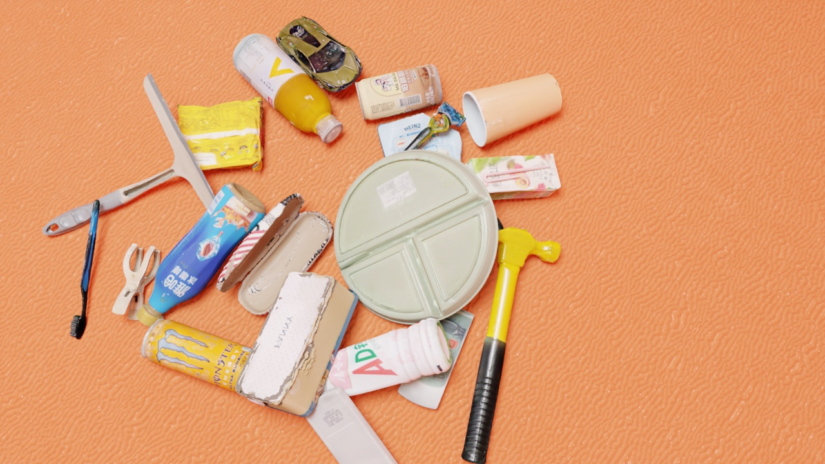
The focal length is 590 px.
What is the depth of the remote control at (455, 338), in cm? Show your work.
Edges: (462, 309), (421, 406)
True size across the view ≈ 13.7 cm
Apparent size = √((462 - 421)² + (406 - 309)²) = 105 px
Depth = focal length · true size / apparent size = 590 · 13.7 / 105 = 77.0 cm
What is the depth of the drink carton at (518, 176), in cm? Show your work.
Edges: (466, 165), (555, 160)
True size across the view ≈ 11.9 cm
Apparent size = √((555 - 466)² + (165 - 160)²) = 89 px
Depth = focal length · true size / apparent size = 590 · 11.9 / 89 = 78.9 cm
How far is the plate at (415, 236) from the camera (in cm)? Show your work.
Edges: (415, 149), (415, 322)
True size across the view ≈ 22.3 cm
Apparent size = 322 - 149 = 173 px
Depth = focal length · true size / apparent size = 590 · 22.3 / 173 = 76.1 cm
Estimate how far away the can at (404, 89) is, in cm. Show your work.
Edges: (359, 102), (440, 83)
True size across the view ≈ 11.9 cm
Apparent size = √((440 - 359)² + (102 - 83)²) = 83 px
Depth = focal length · true size / apparent size = 590 · 11.9 / 83 = 84.6 cm
